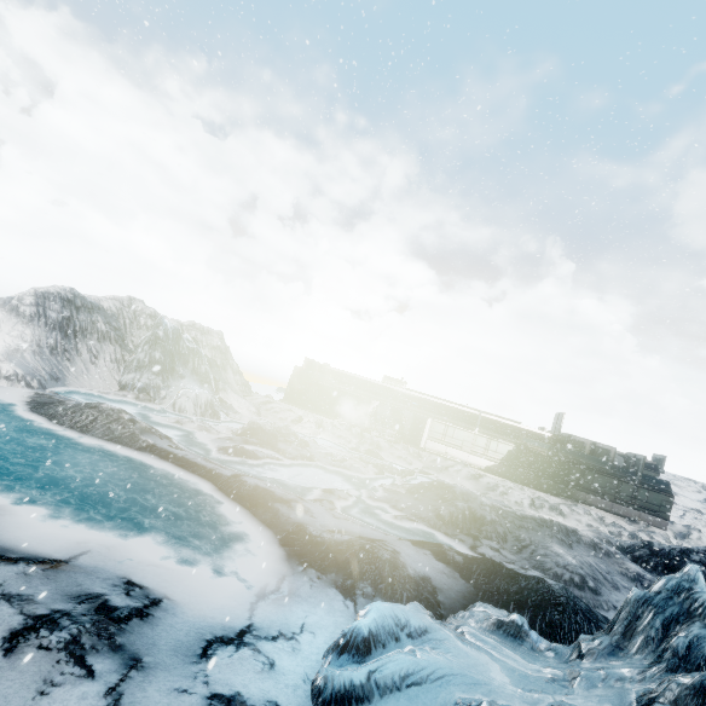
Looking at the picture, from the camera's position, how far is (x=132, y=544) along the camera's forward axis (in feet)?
27.7

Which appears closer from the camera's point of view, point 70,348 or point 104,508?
point 104,508

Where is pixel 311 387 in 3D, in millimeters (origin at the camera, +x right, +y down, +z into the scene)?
(-4076, 3452, 37505)

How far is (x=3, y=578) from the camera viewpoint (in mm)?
5880

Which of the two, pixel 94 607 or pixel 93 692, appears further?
pixel 94 607

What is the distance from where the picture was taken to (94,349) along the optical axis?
952 inches

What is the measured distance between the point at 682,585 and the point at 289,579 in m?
7.37

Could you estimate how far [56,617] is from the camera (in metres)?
5.37

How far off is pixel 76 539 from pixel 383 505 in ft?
39.0

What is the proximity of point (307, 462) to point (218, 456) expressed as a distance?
209 inches

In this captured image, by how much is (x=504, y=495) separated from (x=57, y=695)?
26.6 metres

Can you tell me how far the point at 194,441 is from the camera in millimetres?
18098

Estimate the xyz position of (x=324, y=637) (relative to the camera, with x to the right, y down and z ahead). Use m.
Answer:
(-0.53, 5.28, 7.10)

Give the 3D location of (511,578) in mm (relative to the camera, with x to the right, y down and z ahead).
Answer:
(4362, 6227, 10607)

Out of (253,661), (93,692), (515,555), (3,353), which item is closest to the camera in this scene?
(93,692)

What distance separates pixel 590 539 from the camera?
57.5ft

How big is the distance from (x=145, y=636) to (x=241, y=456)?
11.8 metres

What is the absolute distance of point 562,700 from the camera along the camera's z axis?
5348mm

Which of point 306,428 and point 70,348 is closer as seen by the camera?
point 70,348

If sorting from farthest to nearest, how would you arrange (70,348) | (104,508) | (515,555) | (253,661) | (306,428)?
(306,428) > (70,348) > (515,555) > (104,508) > (253,661)

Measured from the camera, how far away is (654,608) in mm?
6188

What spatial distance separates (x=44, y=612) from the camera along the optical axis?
5.42 meters

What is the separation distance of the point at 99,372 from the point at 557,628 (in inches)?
1004
